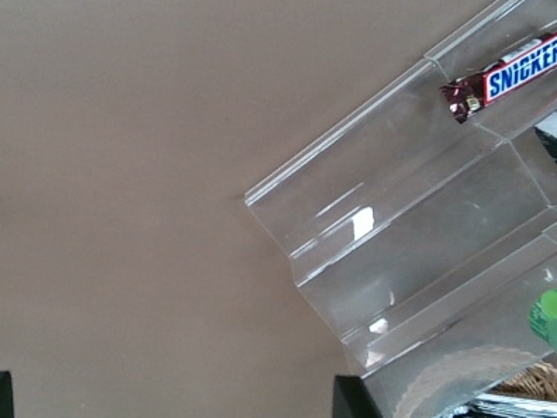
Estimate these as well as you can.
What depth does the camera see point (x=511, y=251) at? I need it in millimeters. 621 millimeters
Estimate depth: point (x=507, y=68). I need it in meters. 0.508 meters
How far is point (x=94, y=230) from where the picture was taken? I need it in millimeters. 594 millimeters
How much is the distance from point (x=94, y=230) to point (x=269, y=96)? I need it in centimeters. 23.8 centimeters
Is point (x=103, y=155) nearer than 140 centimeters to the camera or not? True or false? true
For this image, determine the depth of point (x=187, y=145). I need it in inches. 22.3 inches
